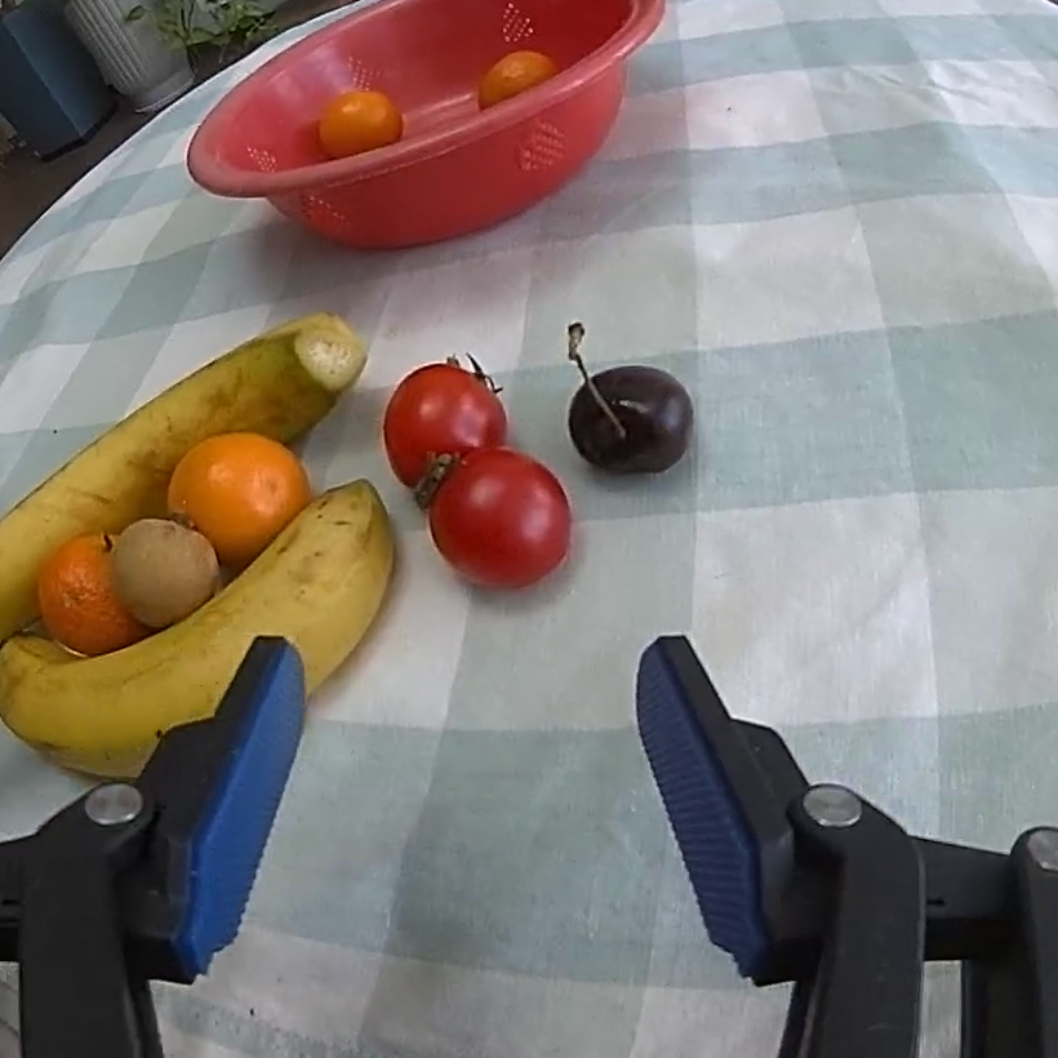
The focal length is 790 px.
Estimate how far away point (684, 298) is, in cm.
21.9
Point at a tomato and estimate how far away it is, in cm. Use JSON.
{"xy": [501, 510], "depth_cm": 16.9}
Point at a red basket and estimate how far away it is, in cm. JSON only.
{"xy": [465, 165], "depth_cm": 22.9}
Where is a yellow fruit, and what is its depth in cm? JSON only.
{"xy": [315, 591], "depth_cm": 17.3}
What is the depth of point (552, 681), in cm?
16.3
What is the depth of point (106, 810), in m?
0.072
